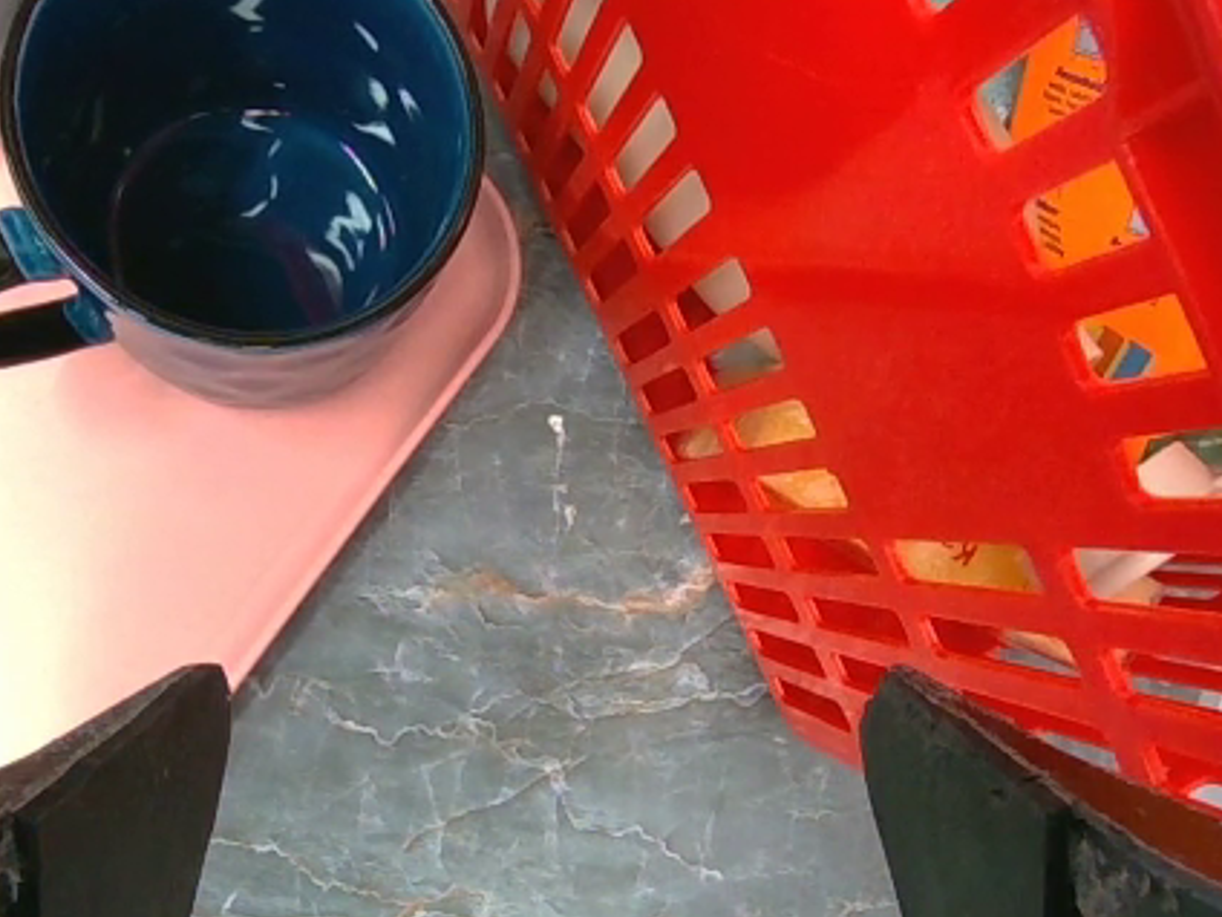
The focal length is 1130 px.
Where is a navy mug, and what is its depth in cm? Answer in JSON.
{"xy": [246, 116], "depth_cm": 28.2}
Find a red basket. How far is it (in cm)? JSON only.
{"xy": [782, 188], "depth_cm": 18.3}
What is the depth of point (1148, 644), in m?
0.148
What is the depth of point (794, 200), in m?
0.181
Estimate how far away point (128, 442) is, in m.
0.282
